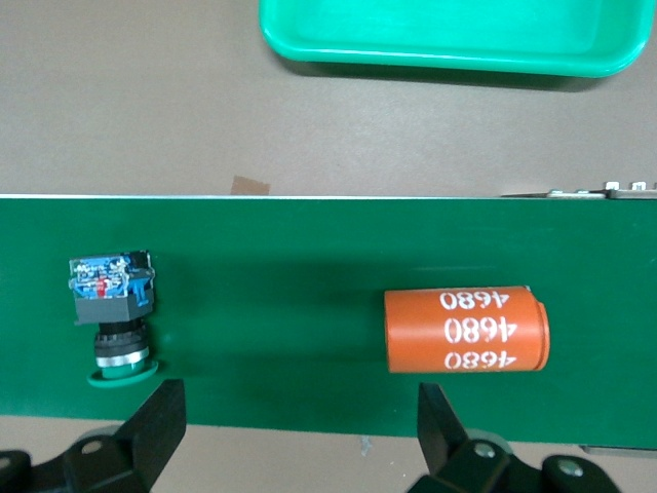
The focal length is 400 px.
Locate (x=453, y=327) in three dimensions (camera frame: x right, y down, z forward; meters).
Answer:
(0.062, 0.040, 0.200)

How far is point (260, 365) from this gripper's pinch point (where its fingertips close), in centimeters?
9.3

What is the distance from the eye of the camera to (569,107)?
0.282 metres

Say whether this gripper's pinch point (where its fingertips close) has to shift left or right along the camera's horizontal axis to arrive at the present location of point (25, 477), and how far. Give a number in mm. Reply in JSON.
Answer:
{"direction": "left", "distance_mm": 66}

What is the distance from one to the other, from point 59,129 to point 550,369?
39.5 cm

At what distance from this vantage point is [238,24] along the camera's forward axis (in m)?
0.293

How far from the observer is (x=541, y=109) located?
283 mm

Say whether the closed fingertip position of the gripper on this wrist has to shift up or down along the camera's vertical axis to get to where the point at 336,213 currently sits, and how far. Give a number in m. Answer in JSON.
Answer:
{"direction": "up", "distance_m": 0.080}

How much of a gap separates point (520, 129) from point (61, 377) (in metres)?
0.362

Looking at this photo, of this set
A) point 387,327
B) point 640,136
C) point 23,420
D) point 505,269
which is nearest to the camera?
point 387,327

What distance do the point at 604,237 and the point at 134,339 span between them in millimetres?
281

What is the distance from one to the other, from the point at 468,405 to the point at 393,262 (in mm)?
100

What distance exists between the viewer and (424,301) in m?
0.209

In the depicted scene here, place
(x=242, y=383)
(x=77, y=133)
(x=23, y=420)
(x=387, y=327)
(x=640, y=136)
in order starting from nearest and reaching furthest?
(x=387, y=327)
(x=242, y=383)
(x=640, y=136)
(x=77, y=133)
(x=23, y=420)

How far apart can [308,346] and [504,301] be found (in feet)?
0.381

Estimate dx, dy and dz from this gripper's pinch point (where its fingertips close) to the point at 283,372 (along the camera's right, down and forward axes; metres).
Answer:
(-0.019, 0.018, 0.085)

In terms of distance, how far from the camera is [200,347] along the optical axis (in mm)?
251

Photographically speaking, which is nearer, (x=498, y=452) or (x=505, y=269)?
(x=498, y=452)

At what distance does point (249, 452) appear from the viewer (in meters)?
0.337

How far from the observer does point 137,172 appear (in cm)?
31.3

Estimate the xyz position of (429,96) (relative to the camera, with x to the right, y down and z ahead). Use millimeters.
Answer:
(72, -111, 288)

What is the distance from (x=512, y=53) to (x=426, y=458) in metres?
0.261

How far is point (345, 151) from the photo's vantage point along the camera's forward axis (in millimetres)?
298

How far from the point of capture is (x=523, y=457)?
318mm

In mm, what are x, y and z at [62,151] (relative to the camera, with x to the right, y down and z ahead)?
(-216, -78, 316)

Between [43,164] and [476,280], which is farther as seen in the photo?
[43,164]

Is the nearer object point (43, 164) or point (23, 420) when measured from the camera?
point (43, 164)
